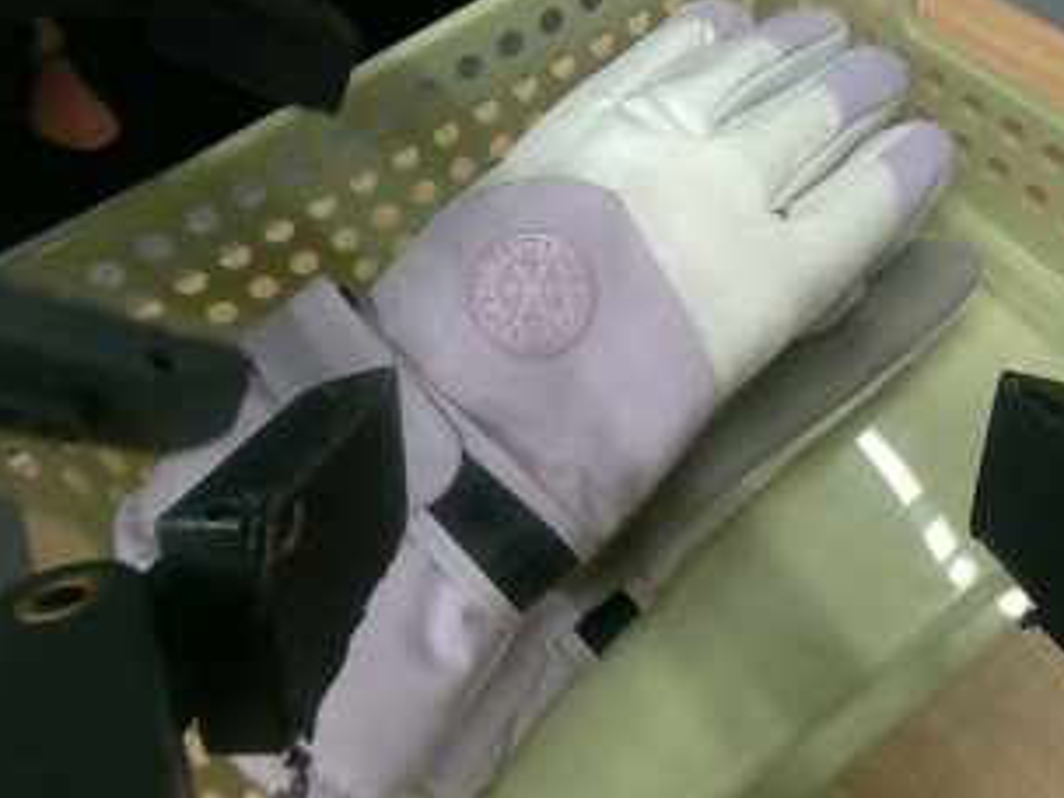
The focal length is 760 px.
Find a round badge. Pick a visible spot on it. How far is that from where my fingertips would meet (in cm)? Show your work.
Where the fingertips would meet: at (675, 425), depth: about 11.2 cm
Round badge: at (530, 274), depth: about 17.8 cm
Forward = object depth - fingertip depth = 17.8 - 11.2 = 6.6 cm
Right of the fingertips: about -2.9 cm
Down from the fingertips: about -3.1 cm
Straight-line distance = sqrt(forward^2 + right^2 + down^2) = sqrt(6.6^2 + (-2.9)^2 + (-3.1)^2) = 7.8 cm
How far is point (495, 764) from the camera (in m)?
0.174
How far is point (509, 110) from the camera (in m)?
0.249
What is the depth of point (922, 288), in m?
0.218
